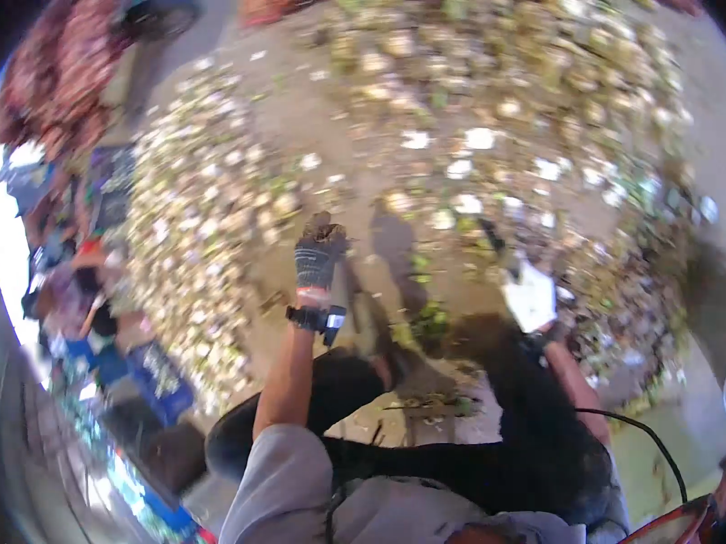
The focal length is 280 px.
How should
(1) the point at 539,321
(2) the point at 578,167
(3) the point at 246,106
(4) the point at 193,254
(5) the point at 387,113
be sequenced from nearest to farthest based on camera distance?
(1) the point at 539,321, (2) the point at 578,167, (5) the point at 387,113, (3) the point at 246,106, (4) the point at 193,254

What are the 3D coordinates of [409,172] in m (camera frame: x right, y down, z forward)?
(0.096, -0.208, 0.553)

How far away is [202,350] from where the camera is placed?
1032mm

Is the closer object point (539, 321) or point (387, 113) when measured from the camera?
point (539, 321)

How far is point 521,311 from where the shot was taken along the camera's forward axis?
0.37 meters

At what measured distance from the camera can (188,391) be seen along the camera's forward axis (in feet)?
4.49

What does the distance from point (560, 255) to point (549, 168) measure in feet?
0.58

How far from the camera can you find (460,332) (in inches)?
23.50

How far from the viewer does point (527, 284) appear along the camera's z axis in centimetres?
37.2

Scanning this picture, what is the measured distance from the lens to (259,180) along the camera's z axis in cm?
66.7

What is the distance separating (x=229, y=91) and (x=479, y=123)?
0.74 metres

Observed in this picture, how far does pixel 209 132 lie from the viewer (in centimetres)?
70.9

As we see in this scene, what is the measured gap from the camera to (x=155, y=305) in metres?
1.07

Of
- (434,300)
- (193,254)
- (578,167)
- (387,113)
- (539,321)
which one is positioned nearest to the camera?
(539,321)

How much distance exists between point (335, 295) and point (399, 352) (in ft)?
0.72

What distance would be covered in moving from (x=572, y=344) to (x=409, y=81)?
63.5 centimetres

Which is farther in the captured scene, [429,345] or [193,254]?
[193,254]

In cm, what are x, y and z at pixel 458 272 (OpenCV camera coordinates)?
(19.9, 0.1, 56.2)

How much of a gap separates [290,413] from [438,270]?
404 millimetres

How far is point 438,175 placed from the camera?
0.53 metres

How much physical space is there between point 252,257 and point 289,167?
0.29 metres

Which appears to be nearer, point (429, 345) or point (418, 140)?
point (418, 140)

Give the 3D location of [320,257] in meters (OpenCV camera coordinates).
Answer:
(-0.068, -0.023, 0.448)
